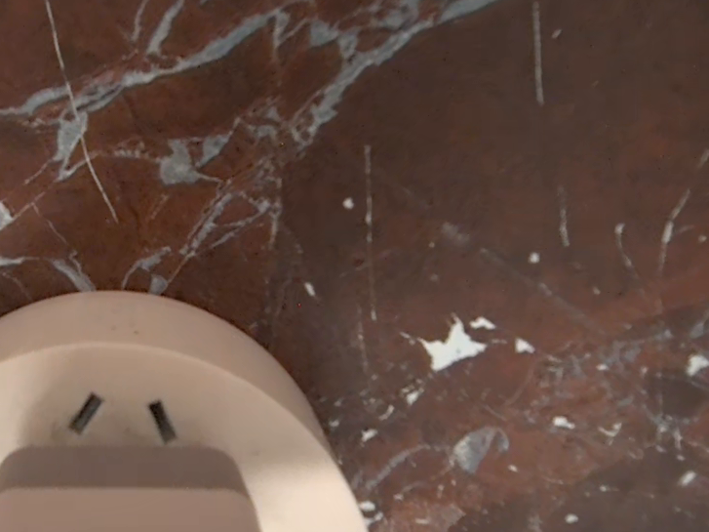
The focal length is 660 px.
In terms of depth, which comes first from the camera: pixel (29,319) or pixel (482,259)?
pixel (29,319)
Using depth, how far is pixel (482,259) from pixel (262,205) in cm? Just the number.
4.7
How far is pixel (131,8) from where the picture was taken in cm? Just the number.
12.2
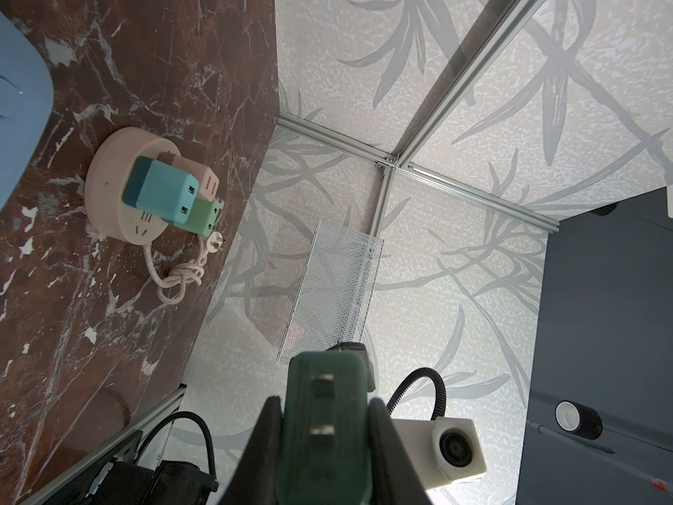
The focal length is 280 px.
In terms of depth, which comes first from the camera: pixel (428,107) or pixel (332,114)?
pixel (428,107)
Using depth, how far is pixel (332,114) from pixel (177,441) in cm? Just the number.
87.8
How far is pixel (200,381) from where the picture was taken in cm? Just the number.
70.8
